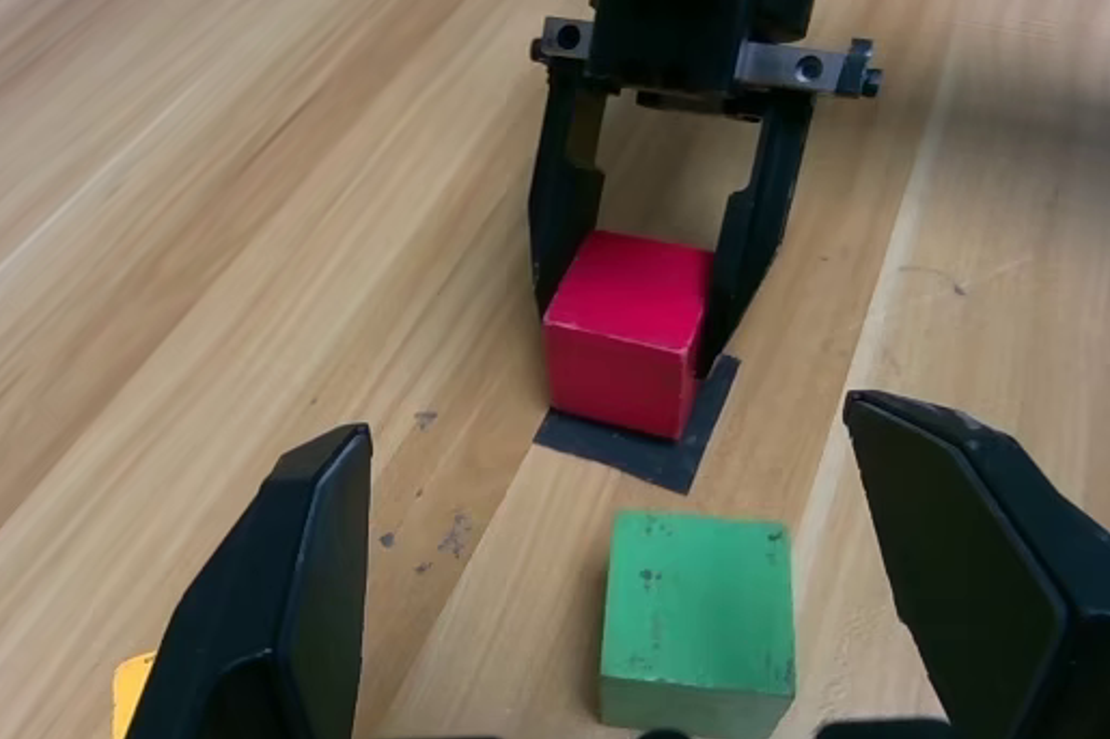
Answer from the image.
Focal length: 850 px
In camera terms, the target is the green block located at (701, 593): what left/right, up/down and forward/back move should the red block located at (623, 317) make to get there? (Unit: mm) Positive means left and up and forward.
Answer:
[-12, -66, -43]
is the red block located at (623, 317) more than 30 mm across
Answer:
Yes
